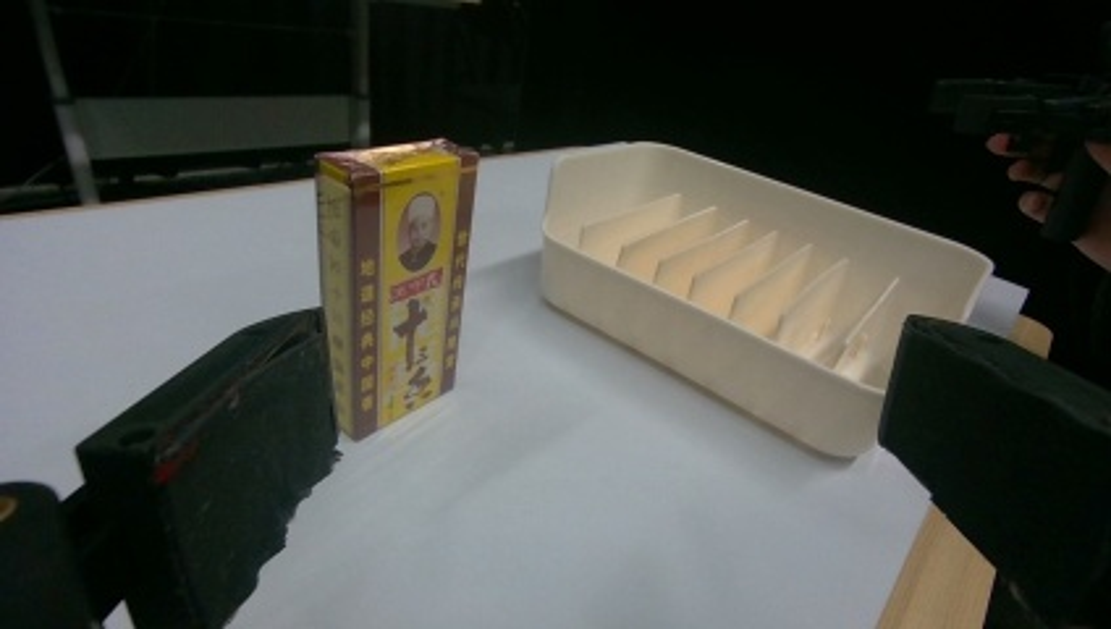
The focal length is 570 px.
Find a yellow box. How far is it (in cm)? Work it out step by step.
Position in the image: (394, 284)
Opposite edges: (320, 289), (462, 289)
Size in pixels = 462 − 320 = 142 px
Real size ≈ 6.1 cm
Distance = focal length × real size ÷ size in pixels = 570 × 6.1 ÷ 142 = 24.5 cm
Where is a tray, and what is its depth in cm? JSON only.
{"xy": [708, 336], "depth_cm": 29.7}
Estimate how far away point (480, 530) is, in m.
0.222
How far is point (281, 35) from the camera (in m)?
1.694
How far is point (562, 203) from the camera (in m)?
0.370
